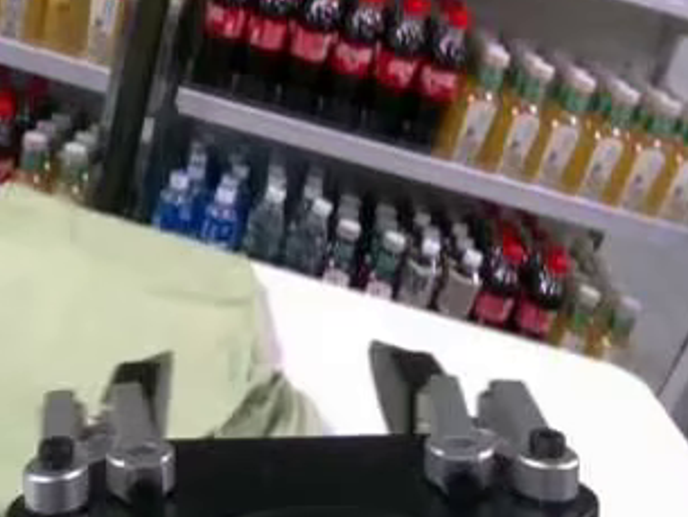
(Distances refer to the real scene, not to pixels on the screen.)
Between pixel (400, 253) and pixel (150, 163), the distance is 0.44 m.
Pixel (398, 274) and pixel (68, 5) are 0.70 m apart.
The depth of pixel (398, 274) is 1.30 m.
